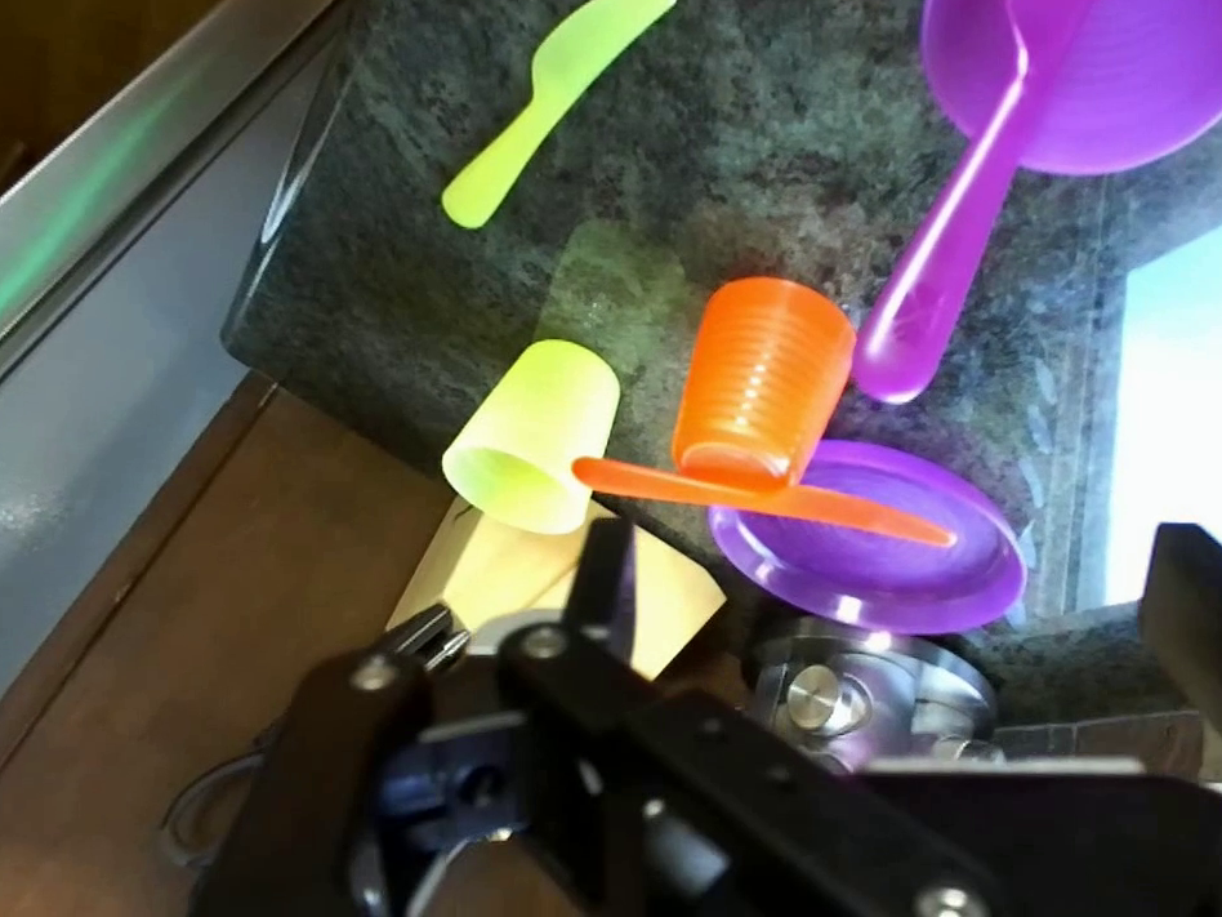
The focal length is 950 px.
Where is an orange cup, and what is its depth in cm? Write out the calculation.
Pixel: (775, 334)
Opposite edges: (739, 487), (791, 282)
Apparent size = sqrt((791 - 739)^2 + (487 - 282)^2) = 211 px
Actual size ≈ 9.5 cm
Depth = focal length * actual size / apparent size = 950 * 9.5 / 211 = 42.8 cm
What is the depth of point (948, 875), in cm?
7.2
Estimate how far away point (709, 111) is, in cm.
36.7
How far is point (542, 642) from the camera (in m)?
0.114
